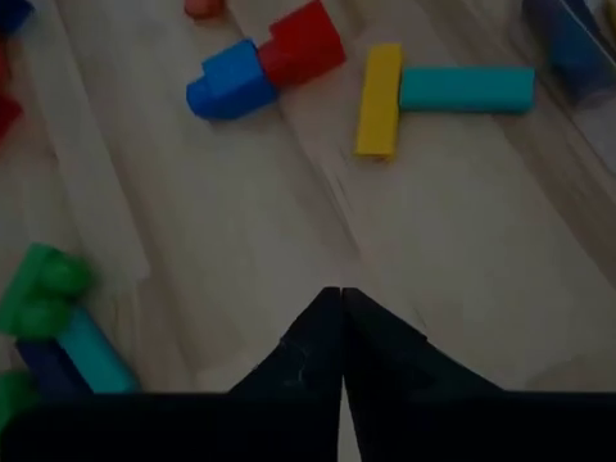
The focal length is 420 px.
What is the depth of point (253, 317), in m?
0.274
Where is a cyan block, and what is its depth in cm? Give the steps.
Location: (440, 89)
Edge pixels: (401, 87), (533, 90)
Size in the image = √((533 - 401)² + (90 - 87)²) = 132 px
True size ≈ 7.5 cm
Distance = focal length · true size / size in the image = 420 · 7.5 / 132 = 23.9 cm
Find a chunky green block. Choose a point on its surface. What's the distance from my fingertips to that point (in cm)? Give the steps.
Where the fingertips would meet: pixel (342, 303), depth ≈ 10.9 cm
Chunky green block: pixel (51, 277), depth ≈ 28.5 cm
Ahead = object depth - fingertip depth = 28.5 - 10.9 = 17.6 cm
Right of the fingertips ≈ -18.3 cm
Down from the fingertips ≈ 1.2 cm
Total distance = √(ahead² + right² + down²) = √(17.6² + (-18.3)² + 1.2²) = 25.4 cm
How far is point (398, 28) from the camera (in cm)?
28.4
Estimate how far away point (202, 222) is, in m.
0.297
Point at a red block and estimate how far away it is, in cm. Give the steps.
Location: (303, 51)
Edge pixels: (262, 65), (335, 28)
Size in the image = √((335 - 262)² + (65 - 28)²) = 82 px
True size ≈ 5.2 cm
Distance = focal length · true size / size in the image = 420 · 5.2 / 82 = 26.6 cm
